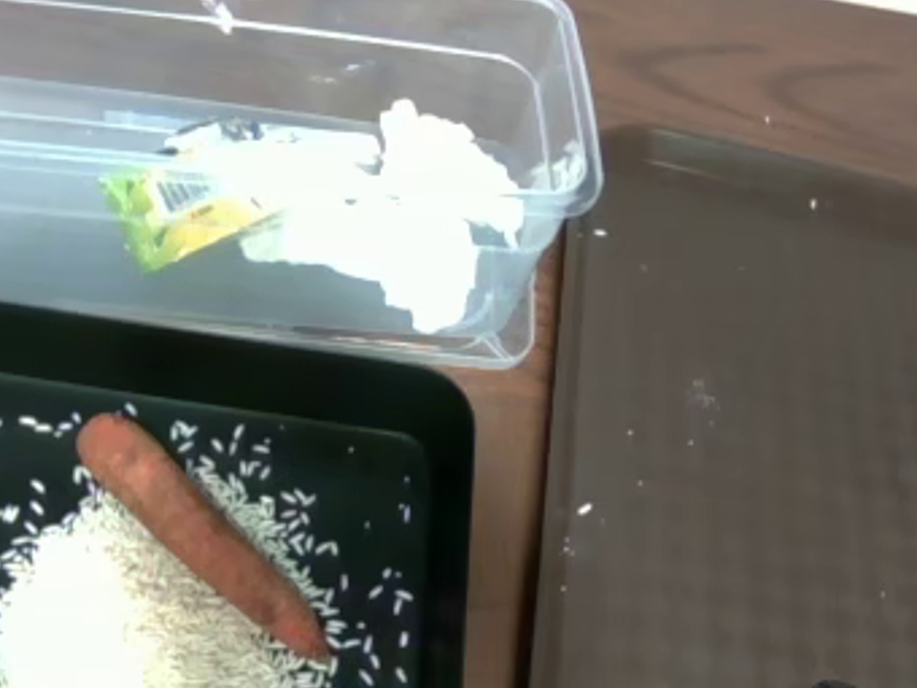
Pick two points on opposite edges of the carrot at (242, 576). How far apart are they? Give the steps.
Physical size ~ 12.4 cm
Edges: (89, 423), (325, 660)
Apparent size = sqrt((325 - 89)**2 + (660 - 423)**2) = 334 px
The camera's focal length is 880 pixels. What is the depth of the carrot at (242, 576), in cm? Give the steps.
Depth = focal length * physical size / apparent size = 880 * 12.4 / 334 = 32.7 cm
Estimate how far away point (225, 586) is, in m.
0.320
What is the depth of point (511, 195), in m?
0.312
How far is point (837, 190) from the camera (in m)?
0.492
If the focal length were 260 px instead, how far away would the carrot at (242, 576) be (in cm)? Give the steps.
Depth = focal length * physical size / apparent size = 260 * 12.4 / 334 = 9.7 cm
